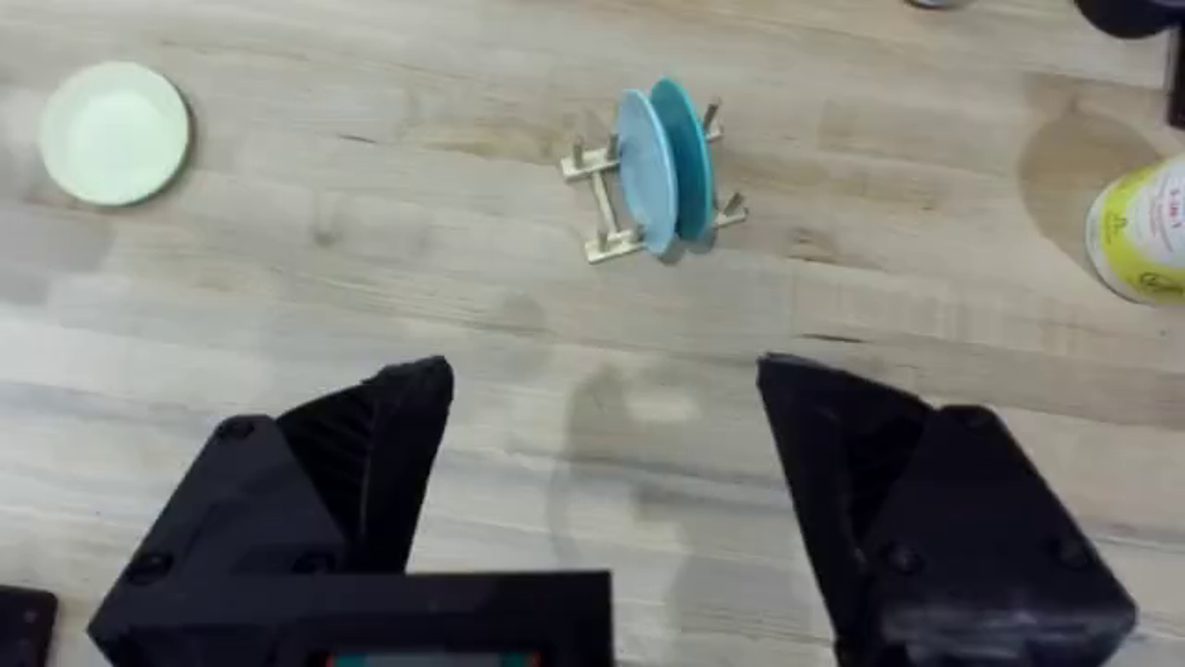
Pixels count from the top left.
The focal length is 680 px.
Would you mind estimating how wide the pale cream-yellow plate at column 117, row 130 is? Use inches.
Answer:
4.9in
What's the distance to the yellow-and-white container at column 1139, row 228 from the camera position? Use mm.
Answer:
479mm
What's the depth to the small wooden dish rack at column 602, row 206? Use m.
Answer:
0.525m
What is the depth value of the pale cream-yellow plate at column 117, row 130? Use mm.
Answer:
535mm
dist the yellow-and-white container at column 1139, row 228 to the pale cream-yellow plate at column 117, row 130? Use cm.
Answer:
77.1cm
